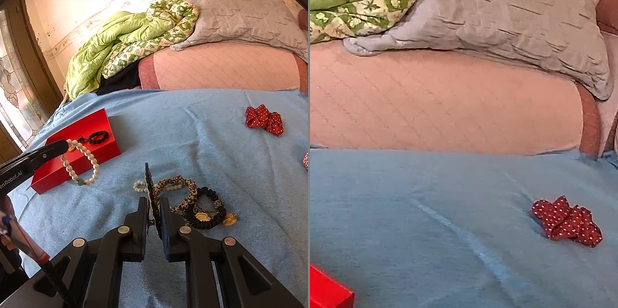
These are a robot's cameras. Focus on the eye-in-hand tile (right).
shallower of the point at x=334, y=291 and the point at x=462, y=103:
the point at x=334, y=291
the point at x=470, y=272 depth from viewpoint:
31.7 centimetres
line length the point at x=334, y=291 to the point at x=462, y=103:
49.2 centimetres
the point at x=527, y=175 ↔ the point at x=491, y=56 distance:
26.8 centimetres
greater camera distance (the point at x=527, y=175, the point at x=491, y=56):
the point at x=491, y=56
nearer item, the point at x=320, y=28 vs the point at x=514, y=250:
the point at x=514, y=250
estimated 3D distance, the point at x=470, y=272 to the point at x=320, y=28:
46.7 centimetres
